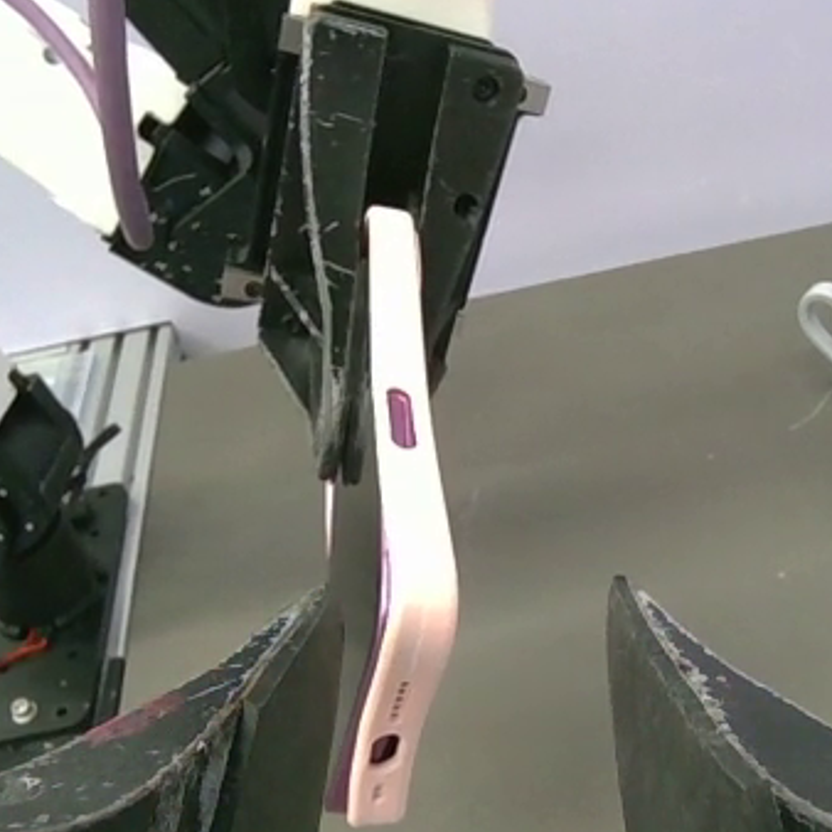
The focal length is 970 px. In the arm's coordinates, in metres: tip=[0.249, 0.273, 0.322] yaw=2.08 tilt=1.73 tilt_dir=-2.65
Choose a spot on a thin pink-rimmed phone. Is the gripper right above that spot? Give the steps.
Thin pink-rimmed phone: pixel (387, 525)
Spot straight below the gripper: below the picture
Error right in the picture ≈ -0.016 m
Error up in the picture ≈ 0.024 m
Picture right, in the arm's axes = (cos(yaw), sin(yaw)) = (cos(2.08), sin(2.08)) = (-0.487, 0.873)
Picture up, in the arm's axes = (-sin(yaw), cos(yaw)) = (-0.873, -0.487)
Move = error right * picture right + error up * picture up = -0.016 * (-0.487, 0.873) + 0.024 * (-0.873, -0.487) = (-0.013, -0.026) m
New position = tip + move = (0.249, 0.273) + (-0.013, -0.026) = (0.236, 0.247) m
Length of the move = sqrt((-0.013)^2 + (-0.026)^2) = 0.029 m
Lined up (within 0.02 m)? 0.029 >= 0.02, so no
